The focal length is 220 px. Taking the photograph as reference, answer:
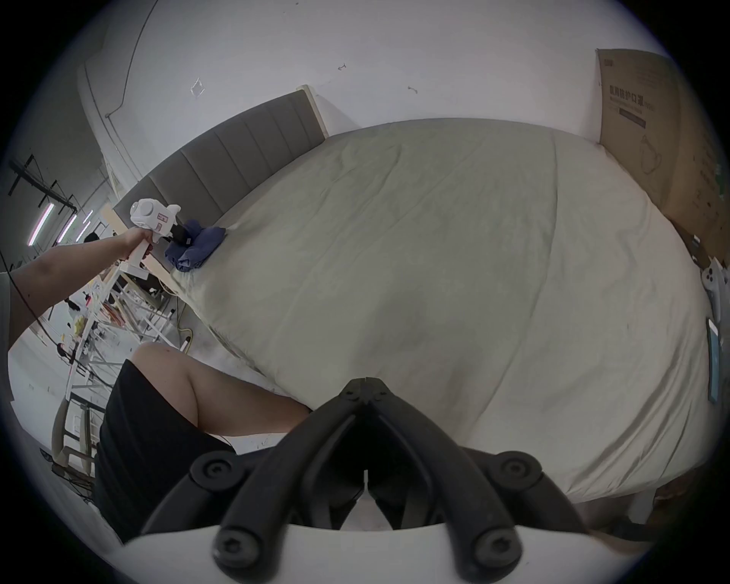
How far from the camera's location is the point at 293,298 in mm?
294

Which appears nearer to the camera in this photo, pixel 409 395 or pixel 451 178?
pixel 409 395

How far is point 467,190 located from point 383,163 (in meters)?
0.273

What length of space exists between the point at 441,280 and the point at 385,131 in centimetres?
87.5

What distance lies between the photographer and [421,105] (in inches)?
30.63

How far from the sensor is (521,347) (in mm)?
165

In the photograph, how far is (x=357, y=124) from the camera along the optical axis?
100.6 centimetres

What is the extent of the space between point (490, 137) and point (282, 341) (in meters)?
0.785

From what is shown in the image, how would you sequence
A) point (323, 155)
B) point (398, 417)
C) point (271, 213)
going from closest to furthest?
point (398, 417), point (271, 213), point (323, 155)

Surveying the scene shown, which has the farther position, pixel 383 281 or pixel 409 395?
pixel 383 281

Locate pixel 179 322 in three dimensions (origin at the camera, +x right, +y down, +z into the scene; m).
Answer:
(-1.405, 0.230, 1.235)

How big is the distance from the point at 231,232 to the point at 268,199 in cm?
16.3

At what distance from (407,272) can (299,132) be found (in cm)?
115.0

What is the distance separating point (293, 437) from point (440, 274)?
227mm

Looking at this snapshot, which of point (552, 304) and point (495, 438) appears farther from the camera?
point (552, 304)

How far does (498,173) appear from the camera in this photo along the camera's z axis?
34.6 cm

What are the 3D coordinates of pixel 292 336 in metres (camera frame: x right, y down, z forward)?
(-0.089, 0.055, 0.254)

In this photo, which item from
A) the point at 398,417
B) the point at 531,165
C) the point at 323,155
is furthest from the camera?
the point at 323,155

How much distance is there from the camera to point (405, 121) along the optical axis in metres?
0.851

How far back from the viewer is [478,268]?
0.762 feet

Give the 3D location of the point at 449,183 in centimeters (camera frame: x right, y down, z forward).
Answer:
(16.2, -20.9, 36.1)

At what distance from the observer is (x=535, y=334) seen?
167 mm

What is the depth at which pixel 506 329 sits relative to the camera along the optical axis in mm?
181
